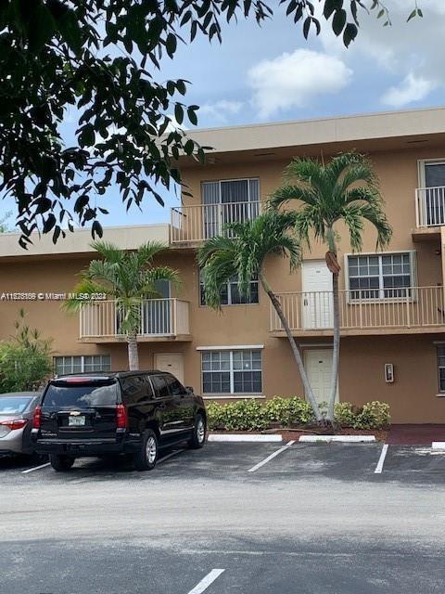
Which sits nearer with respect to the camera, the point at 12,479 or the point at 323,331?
the point at 12,479

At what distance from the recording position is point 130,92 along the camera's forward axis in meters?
4.92

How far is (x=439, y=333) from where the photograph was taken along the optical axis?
65.9ft

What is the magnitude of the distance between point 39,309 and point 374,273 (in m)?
11.0

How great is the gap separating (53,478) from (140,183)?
30.7 feet

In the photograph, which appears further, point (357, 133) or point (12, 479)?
point (357, 133)

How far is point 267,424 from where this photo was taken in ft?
61.1

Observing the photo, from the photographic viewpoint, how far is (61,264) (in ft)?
77.4

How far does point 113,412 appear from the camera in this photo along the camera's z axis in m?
12.5

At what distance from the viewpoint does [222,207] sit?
21531 mm

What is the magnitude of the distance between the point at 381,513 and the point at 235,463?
16.4 feet

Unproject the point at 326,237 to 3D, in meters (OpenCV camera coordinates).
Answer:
(2.52, -1.44, 17.12)

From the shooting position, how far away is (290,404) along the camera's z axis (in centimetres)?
1881

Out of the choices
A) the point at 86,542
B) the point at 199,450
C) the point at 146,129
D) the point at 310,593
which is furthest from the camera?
the point at 199,450

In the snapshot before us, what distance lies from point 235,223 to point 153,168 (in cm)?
1281

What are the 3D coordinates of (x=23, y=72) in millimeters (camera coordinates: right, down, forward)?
(-1098, -1236, 3920)

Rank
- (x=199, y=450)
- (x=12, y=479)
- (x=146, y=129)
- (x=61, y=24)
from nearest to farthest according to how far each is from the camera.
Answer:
(x=61, y=24)
(x=146, y=129)
(x=12, y=479)
(x=199, y=450)

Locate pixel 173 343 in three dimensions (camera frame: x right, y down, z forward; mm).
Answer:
(-1526, 1468, 22250)

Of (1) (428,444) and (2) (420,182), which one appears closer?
(1) (428,444)

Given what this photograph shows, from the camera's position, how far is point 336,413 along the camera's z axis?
1844cm

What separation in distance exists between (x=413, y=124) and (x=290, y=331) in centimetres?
682

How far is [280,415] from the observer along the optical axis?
18688 millimetres

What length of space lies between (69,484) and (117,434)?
3.77 feet
